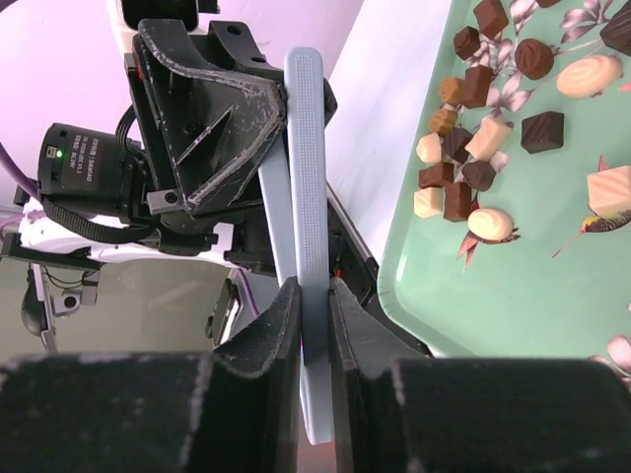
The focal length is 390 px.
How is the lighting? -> Bright and fairly even.
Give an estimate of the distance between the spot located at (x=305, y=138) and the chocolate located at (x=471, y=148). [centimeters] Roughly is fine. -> That's roughly 26 cm.
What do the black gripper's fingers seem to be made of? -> They look like black plastic with textured grey, rubbery pads.
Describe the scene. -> Brown, tan and cream chocolates sit on a pale green tray decorated with flowers and birds. Another robot gripper, black with long grey fingers, reaches in on the left beside a white surface. The dark jaws of the camera's own gripper are visible along the bottom edge.
